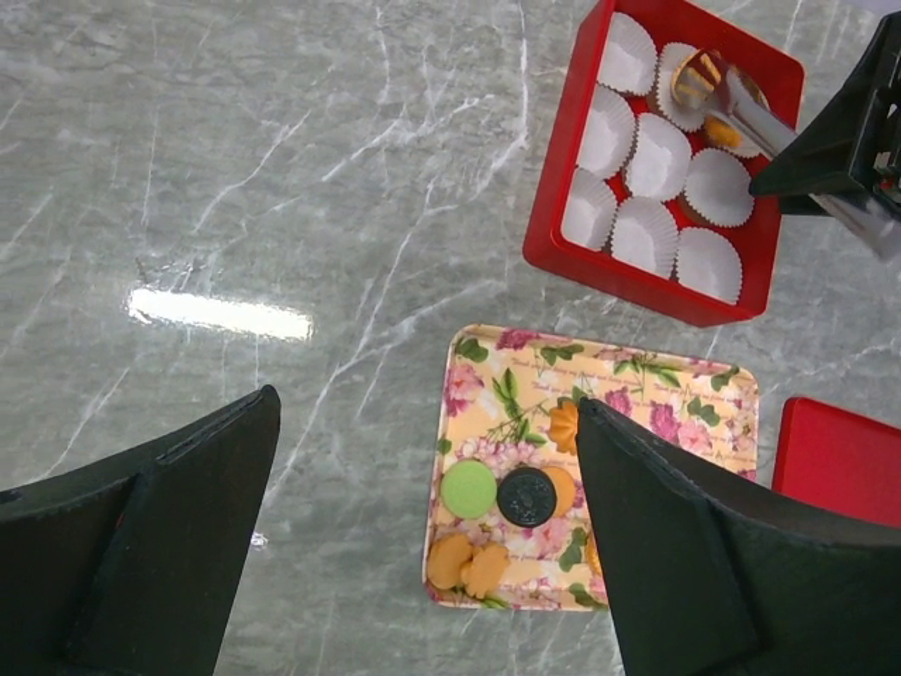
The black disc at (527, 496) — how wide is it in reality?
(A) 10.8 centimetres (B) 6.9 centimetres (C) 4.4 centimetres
(C) 4.4 centimetres
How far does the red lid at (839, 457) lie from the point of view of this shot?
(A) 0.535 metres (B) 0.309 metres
(A) 0.535 metres
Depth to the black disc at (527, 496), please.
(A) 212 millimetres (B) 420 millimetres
(B) 420 millimetres
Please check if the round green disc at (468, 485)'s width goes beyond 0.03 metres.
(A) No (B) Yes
(B) Yes
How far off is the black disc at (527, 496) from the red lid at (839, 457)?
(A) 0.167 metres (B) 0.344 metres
(B) 0.344 metres
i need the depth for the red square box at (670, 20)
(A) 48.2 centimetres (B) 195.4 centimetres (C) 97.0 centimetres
(A) 48.2 centimetres
